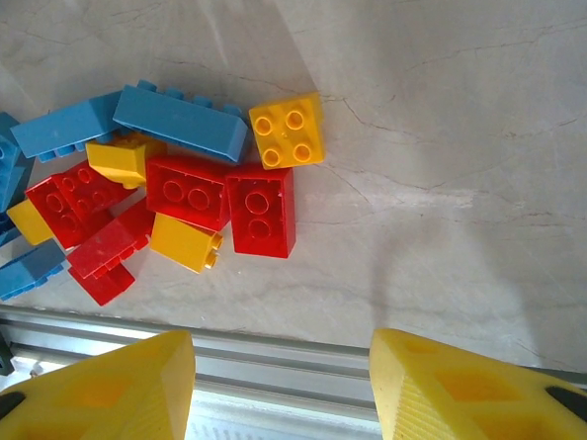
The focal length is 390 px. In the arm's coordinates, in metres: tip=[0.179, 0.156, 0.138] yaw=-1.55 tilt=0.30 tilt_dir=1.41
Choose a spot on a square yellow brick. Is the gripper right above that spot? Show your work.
Square yellow brick: pixel (286, 124)
Going straight down, the gripper lands at: (348, 176)
Offset right in the image ≈ -0.028 m
Offset up in the image ≈ 0.032 m
Image right, in the arm's axes = (cos(yaw), sin(yaw)) = (cos(-1.55), sin(-1.55)) = (0.021, -1.000)
Image up, in the arm's axes = (-sin(yaw), cos(yaw)) = (1.000, 0.021)
Move = offset right · image right + offset up · image up = -0.028 · (0.021, -1.000) + 0.032 · (1.000, 0.021) = (0.031, 0.029) m
Target = tip + move = (0.179, 0.156) + (0.031, 0.029) = (0.210, 0.185) m
Distance to move = √(0.031² + 0.029²) = 0.042 m
Lined up (within 0.02 m)? 0.042 ≥ 0.02, so no
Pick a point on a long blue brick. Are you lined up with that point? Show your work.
Long blue brick: pixel (203, 129)
Going straight down, the gripper lands at: (348, 176)
Offset right in the image ≈ -0.066 m
Offset up in the image ≈ 0.028 m
Image right, in the arm's axes = (cos(yaw), sin(yaw)) = (cos(-1.55), sin(-1.55)) = (0.021, -1.000)
Image up, in the arm's axes = (-sin(yaw), cos(yaw)) = (1.000, 0.021)
Move = offset right · image right + offset up · image up = -0.066 · (0.021, -1.000) + 0.028 · (1.000, 0.021) = (0.027, 0.067) m
Target = tip + move = (0.179, 0.156) + (0.027, 0.067) = (0.206, 0.223) m
Distance to move = √(0.027² + 0.067²) = 0.072 m
Lined up (within 0.02 m)? 0.072 ≥ 0.02, so no
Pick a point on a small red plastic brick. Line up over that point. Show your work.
Small red plastic brick: pixel (260, 193)
Going straight down, the gripper lands at: (348, 176)
Offset right in the image ≈ -0.042 m
Offset up in the image ≈ -0.006 m
Image right, in the arm's axes = (cos(yaw), sin(yaw)) = (cos(-1.55), sin(-1.55)) = (0.021, -1.000)
Image up, in the arm's axes = (-sin(yaw), cos(yaw)) = (1.000, 0.021)
Move = offset right · image right + offset up · image up = -0.042 · (0.021, -1.000) + (-0.006) · (1.000, 0.021) = (-0.007, 0.042) m
Target = tip + move = (0.179, 0.156) + (-0.007, 0.042) = (0.172, 0.198) m
Distance to move = √((-0.007)² + 0.042²) = 0.043 m
Lined up before the move (within 0.02 m)? 0.043 ≥ 0.02, so no
